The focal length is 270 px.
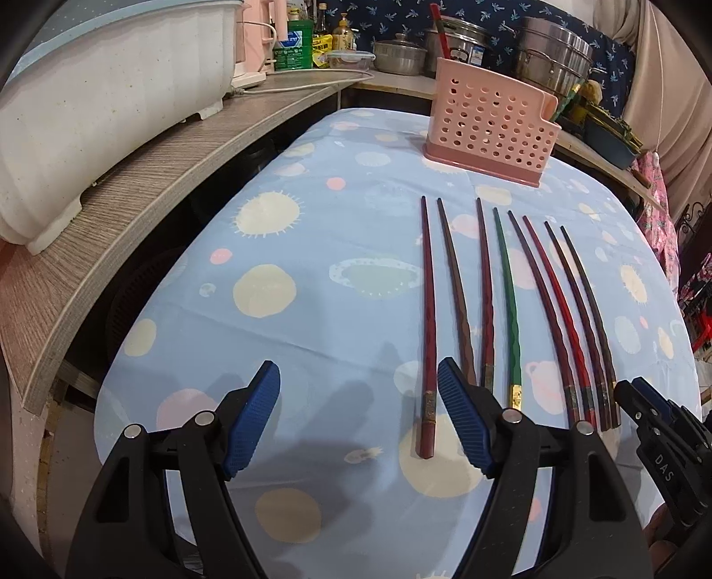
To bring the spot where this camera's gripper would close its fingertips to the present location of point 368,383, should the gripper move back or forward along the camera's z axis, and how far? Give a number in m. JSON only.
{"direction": "forward", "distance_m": 0.023}

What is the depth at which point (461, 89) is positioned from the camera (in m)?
0.248

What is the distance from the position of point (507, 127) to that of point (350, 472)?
0.391 meters

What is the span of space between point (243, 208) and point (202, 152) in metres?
0.072

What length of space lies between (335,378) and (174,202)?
182 millimetres

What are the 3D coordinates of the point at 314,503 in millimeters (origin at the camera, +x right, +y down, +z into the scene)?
(-22, 111, 108)

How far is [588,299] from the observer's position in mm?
198

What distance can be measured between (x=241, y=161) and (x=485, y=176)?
1.433ft

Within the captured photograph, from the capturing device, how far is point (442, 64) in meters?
0.232

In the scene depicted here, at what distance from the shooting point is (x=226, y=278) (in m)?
0.195

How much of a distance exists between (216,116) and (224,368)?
32.5 cm

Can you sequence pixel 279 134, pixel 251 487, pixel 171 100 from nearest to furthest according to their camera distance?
1. pixel 251 487
2. pixel 171 100
3. pixel 279 134

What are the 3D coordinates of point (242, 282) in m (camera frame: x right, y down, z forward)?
(-0.086, -0.005, 0.193)

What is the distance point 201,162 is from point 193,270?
3.69 inches

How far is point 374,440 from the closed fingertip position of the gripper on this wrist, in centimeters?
4.9

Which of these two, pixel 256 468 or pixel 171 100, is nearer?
pixel 256 468

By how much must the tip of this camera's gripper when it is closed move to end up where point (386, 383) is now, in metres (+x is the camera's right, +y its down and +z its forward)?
(0.017, 0.021, 0.023)

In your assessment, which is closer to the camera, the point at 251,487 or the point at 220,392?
the point at 251,487

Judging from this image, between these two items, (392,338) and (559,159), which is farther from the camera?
(559,159)

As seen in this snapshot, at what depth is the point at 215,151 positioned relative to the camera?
0.204 metres

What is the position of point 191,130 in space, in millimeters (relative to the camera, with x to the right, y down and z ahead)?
(-205, -196, 251)

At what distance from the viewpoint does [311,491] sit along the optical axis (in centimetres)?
11.2

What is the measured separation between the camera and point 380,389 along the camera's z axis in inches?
5.95

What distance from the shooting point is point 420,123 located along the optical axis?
437 millimetres

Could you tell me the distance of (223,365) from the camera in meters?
0.153

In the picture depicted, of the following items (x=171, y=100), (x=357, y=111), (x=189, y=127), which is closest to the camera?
(x=171, y=100)

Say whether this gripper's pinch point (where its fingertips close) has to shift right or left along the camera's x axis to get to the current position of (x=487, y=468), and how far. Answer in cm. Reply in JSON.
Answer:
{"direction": "right", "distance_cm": 3.7}
